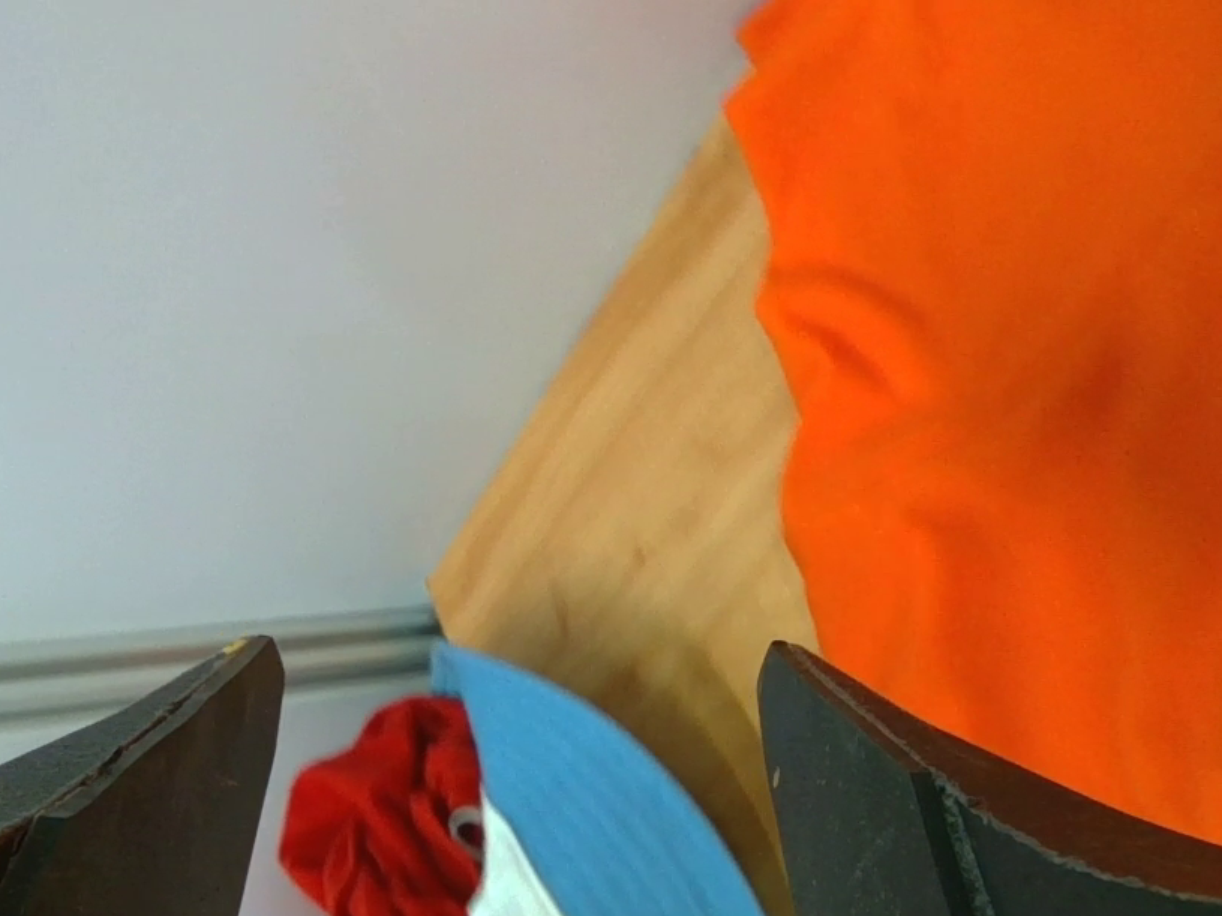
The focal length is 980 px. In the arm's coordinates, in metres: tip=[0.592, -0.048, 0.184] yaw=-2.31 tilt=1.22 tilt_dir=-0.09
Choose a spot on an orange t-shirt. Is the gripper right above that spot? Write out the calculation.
Orange t-shirt: pixel (1114, 305)
Where the gripper would land: (1090, 624)
Gap right in the image ≈ 0.003 m
Gap up in the image ≈ 0.075 m
Image right, in the arm's axes = (cos(yaw), sin(yaw)) = (cos(-2.31), sin(-2.31)) = (-0.674, -0.739)
Image up, in the arm's axes = (-sin(yaw), cos(yaw)) = (0.739, -0.674)
Move = gap right × image right + gap up × image up = 0.003 × (-0.674, -0.739) + 0.075 × (0.739, -0.674) = (0.053, -0.053) m
Goal = tip + move = (0.592, -0.048) + (0.053, -0.053) = (0.645, -0.101) m
Distance to move = √(0.053² + (-0.053)²) = 0.075 m
Lined up (within 0.02 m)? 0.075 ≥ 0.02, so no
